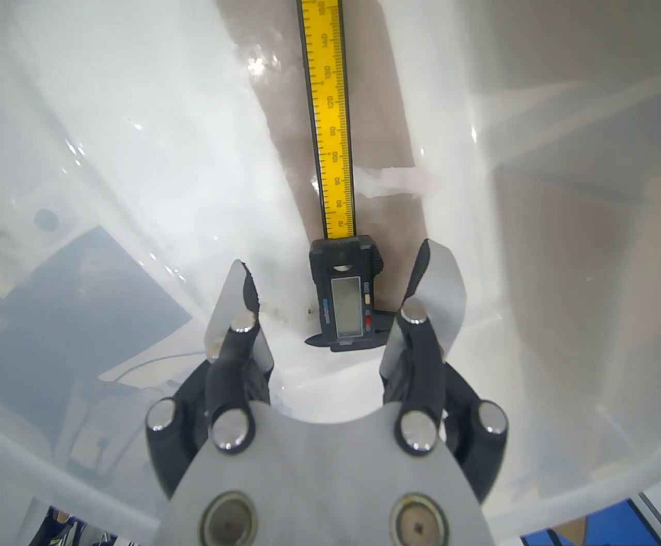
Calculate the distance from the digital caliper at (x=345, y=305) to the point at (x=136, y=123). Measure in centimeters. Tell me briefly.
The digital caliper at (x=345, y=305) and the point at (x=136, y=123) sit about 12.2 cm from each other.
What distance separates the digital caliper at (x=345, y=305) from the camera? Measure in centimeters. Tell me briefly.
The digital caliper at (x=345, y=305) lies at roughly 12.0 cm from the camera.
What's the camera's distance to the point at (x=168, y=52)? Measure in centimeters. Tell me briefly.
In this image, the depth of the point at (x=168, y=52) is roughly 8.9 cm.
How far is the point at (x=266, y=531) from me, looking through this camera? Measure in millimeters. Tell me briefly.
From the lens, the point at (x=266, y=531) is about 43 mm away.
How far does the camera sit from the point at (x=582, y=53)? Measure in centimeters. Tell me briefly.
The point at (x=582, y=53) lies at roughly 9.2 cm from the camera.
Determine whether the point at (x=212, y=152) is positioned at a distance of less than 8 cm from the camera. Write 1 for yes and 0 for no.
0
